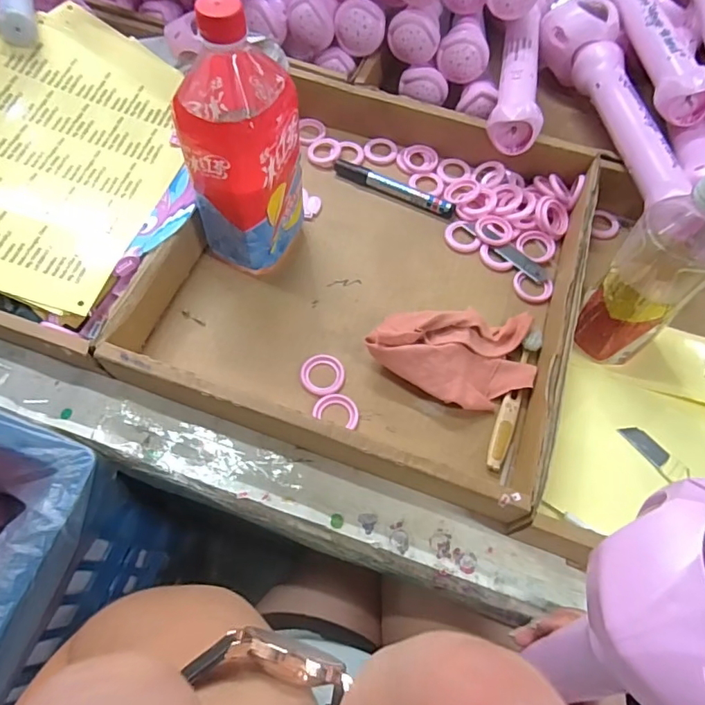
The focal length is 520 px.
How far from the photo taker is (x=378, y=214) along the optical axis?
53.0cm

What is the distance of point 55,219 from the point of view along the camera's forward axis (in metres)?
0.456

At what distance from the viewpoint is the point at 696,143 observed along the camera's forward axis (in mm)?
489

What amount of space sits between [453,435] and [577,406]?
11.8 centimetres

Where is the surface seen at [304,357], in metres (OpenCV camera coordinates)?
(-0.043, 0.005, 0.456)

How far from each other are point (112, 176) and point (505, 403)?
416 mm

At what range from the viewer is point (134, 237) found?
46.6cm

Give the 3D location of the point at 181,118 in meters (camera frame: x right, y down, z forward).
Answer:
(-0.122, -0.167, 0.368)

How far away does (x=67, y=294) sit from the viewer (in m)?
0.427

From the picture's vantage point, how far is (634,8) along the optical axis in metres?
0.547

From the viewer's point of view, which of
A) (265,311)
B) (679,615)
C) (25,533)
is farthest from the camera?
(265,311)

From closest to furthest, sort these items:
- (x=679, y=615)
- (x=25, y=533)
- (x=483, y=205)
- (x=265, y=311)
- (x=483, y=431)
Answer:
(x=679, y=615) → (x=25, y=533) → (x=483, y=431) → (x=265, y=311) → (x=483, y=205)

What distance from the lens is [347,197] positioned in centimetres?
54.2

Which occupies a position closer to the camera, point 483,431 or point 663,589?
point 663,589

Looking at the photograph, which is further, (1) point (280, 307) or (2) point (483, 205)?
(2) point (483, 205)

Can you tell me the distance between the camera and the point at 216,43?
1.090ft

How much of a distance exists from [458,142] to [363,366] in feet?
0.942

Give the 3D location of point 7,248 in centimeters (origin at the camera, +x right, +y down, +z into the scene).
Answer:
(-29.0, -8.7, 43.5)

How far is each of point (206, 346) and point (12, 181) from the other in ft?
0.762

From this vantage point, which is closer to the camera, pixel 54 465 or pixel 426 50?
pixel 54 465

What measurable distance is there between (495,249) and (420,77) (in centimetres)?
22.0

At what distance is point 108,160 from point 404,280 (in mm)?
308

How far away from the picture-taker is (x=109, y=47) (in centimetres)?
55.0
